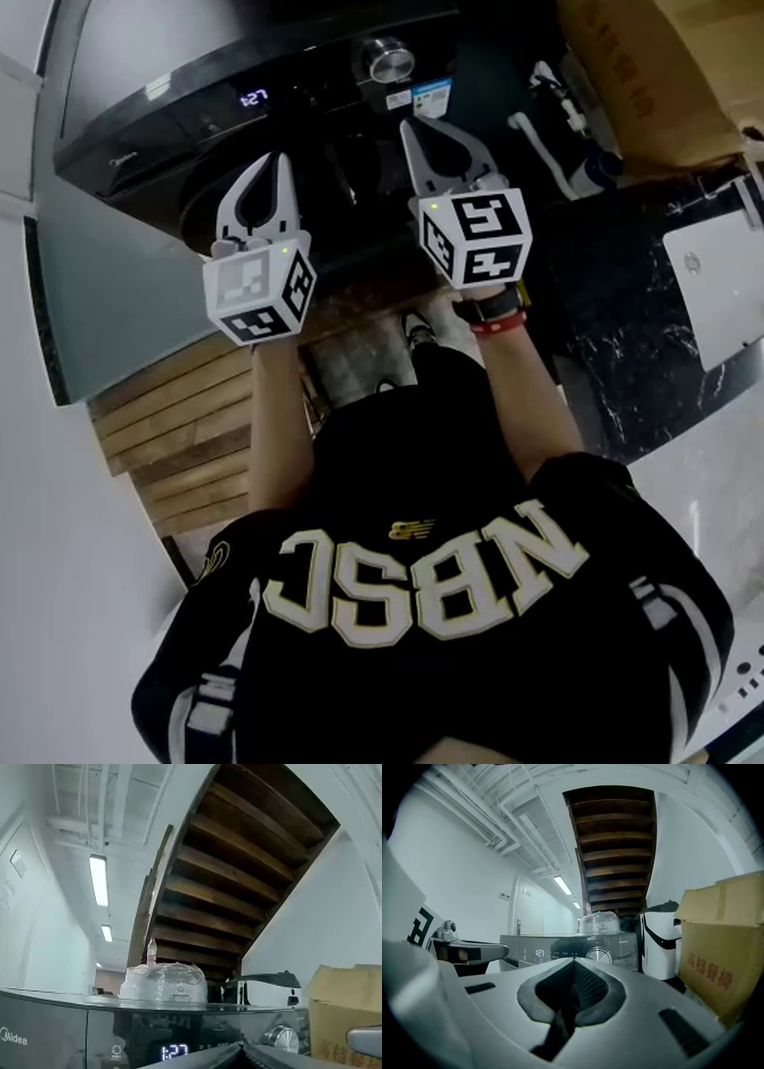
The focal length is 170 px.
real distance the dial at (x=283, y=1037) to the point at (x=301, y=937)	1.58 m
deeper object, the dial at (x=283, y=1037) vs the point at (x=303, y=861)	the point at (x=303, y=861)
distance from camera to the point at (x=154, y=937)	1.84 m
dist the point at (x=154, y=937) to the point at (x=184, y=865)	0.78 m
